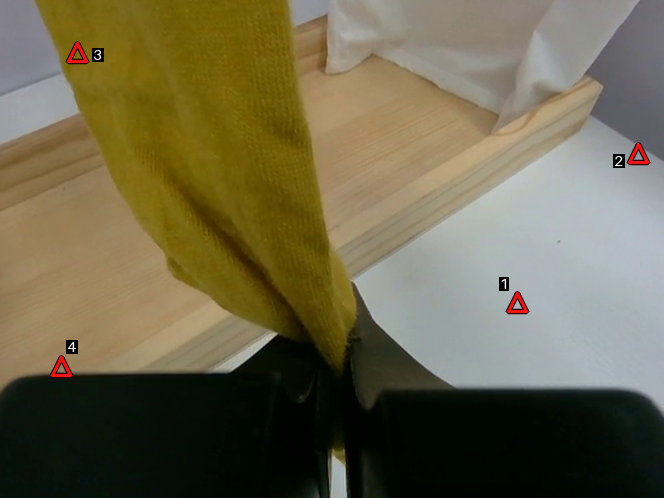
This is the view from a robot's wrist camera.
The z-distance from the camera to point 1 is 33 cm.
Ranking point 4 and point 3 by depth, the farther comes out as point 4.
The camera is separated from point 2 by 42 cm.
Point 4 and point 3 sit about 27 cm from each other.
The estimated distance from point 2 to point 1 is 21 cm.
